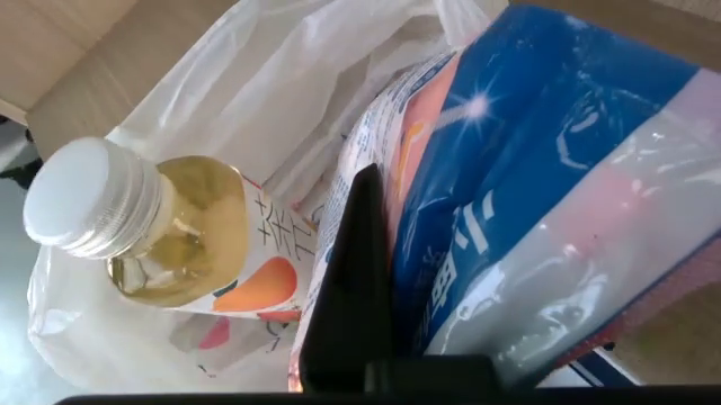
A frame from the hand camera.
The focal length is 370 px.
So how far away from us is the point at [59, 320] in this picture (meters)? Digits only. 0.194
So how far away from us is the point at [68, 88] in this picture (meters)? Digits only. 0.492
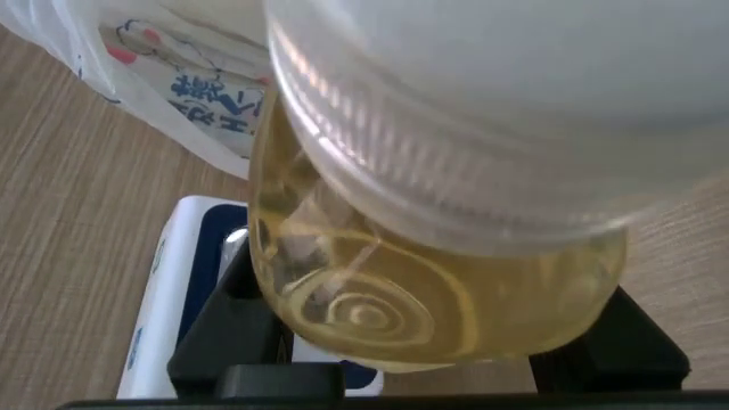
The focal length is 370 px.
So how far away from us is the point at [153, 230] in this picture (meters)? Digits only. 0.222
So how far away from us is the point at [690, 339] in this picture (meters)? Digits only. 0.263
